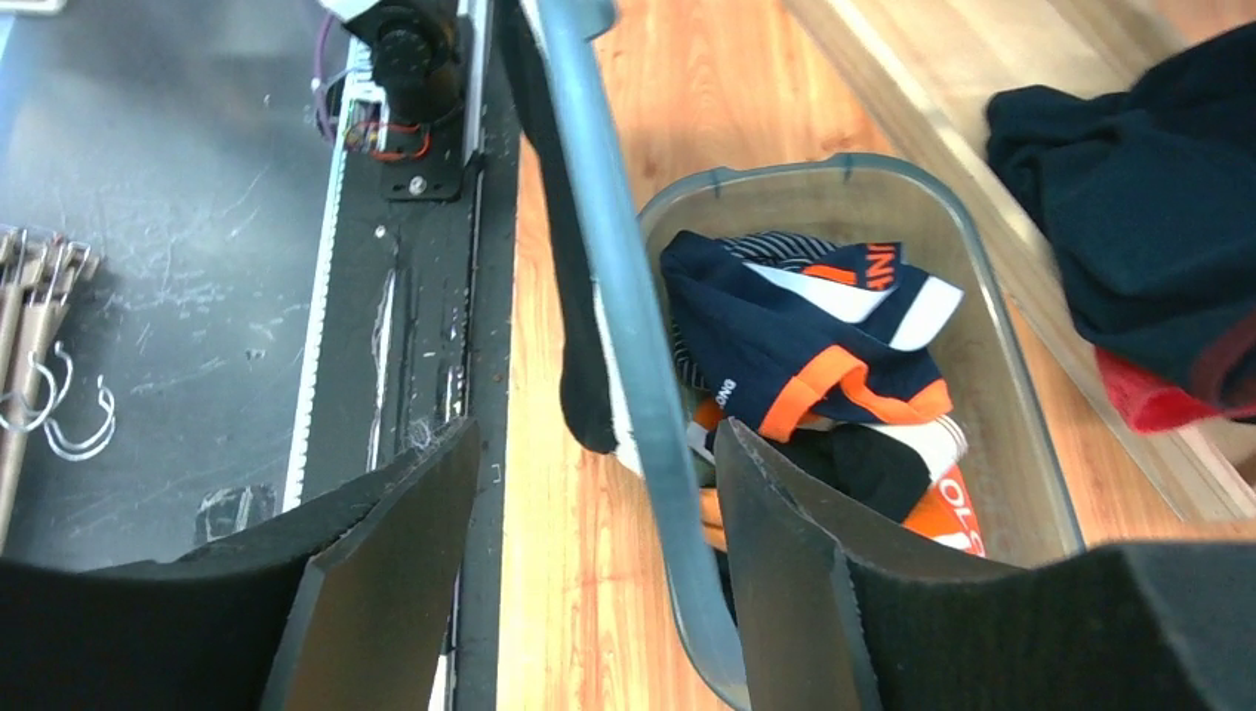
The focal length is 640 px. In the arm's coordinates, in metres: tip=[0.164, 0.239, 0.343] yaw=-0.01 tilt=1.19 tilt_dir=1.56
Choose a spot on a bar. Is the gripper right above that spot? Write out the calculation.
Bar: pixel (609, 252)
Spot straight below the gripper: (615, 522)
Error right in the picture ≈ 0.004 m
Error up in the picture ≈ 0.037 m
Picture right, in the arm's axes = (cos(yaw), sin(yaw)) = (cos(-0.01), sin(-0.01)) = (1.000, -0.010)
Picture up, in the arm's axes = (-sin(yaw), cos(yaw)) = (0.010, 1.000)
Move = error right · picture right + error up · picture up = 0.004 · (1.000, -0.010) + 0.037 · (0.010, 1.000) = (0.004, 0.037) m
Target = tip + move = (0.164, 0.239) + (0.004, 0.037) = (0.168, 0.276) m
Distance to move = √(0.004² + 0.037²) = 0.037 m
Lined up (within 0.02 m)? 0.037 ≥ 0.02, so no
